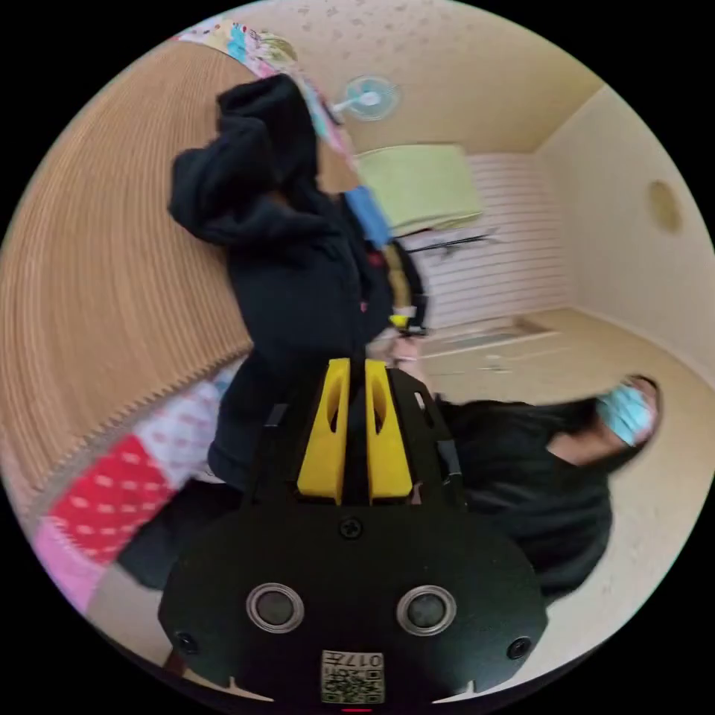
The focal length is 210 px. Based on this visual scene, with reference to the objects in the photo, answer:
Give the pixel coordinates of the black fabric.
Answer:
(298, 275)

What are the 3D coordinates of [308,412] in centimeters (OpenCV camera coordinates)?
(-2.2, 2.0, 8.7)

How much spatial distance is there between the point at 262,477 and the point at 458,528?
0.064m

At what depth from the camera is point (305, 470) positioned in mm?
66

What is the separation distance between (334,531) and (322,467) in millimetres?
25

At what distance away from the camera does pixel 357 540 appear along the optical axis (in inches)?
1.69

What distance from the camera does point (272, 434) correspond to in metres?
0.077

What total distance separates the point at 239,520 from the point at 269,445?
32 millimetres

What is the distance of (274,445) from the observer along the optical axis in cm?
7.3

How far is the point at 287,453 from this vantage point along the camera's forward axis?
70 mm

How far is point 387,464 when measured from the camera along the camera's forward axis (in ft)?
0.226

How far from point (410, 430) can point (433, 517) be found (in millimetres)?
37

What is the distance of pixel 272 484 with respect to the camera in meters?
0.061

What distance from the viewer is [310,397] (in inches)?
3.74

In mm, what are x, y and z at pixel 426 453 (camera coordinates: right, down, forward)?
(24, 32, 71)
